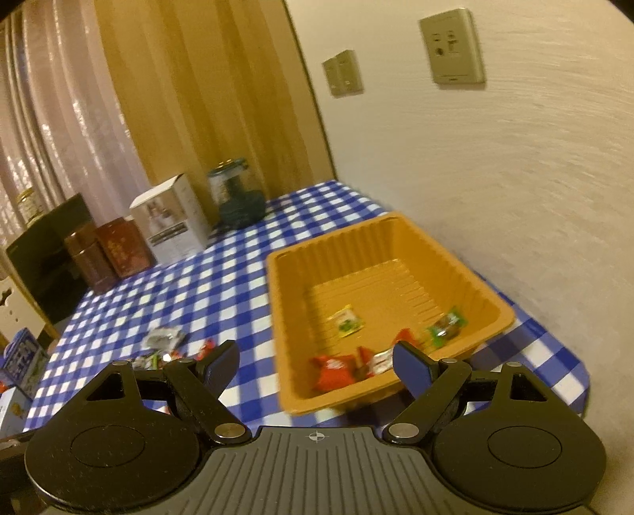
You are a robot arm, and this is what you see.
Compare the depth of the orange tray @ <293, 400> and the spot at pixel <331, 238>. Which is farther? That's the spot at pixel <331, 238>.
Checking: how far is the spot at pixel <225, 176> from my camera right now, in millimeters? It's roughly 655mm from the lens.
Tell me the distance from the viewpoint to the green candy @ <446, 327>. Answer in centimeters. Maybe 29.1cm.
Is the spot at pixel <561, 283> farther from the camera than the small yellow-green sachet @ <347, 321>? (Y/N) N
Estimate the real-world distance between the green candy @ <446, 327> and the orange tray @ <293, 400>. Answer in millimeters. It's about 176mm.
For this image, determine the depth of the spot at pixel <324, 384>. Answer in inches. That's 10.4in.
